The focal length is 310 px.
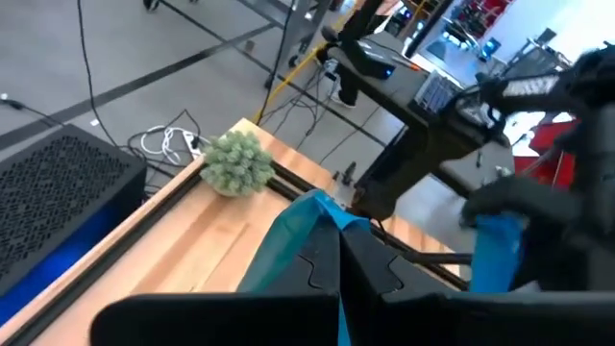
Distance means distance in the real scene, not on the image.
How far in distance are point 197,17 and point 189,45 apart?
1.802 feet

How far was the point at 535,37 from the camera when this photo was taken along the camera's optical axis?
370.1cm

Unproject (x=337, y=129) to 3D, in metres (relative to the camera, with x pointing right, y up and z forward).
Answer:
(0.242, 0.407, 2.714)

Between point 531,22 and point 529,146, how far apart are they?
7.575 ft

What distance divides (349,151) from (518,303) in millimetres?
2567

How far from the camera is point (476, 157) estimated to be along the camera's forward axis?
43.31 inches

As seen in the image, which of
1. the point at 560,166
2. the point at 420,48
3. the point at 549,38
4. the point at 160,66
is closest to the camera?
the point at 420,48

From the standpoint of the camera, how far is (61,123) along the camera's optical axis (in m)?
1.533

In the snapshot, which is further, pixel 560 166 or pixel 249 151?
pixel 560 166

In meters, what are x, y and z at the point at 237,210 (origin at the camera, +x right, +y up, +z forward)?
(-0.160, -0.078, 0.691)

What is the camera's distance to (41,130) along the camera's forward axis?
4.789 ft

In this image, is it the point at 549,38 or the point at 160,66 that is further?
the point at 549,38

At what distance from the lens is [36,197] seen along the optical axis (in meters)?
0.709

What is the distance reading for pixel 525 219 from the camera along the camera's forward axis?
207 millimetres

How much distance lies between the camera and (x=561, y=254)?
7.63 inches

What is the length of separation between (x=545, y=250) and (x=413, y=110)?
2.512 ft

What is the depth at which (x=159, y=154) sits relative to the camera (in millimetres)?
1670
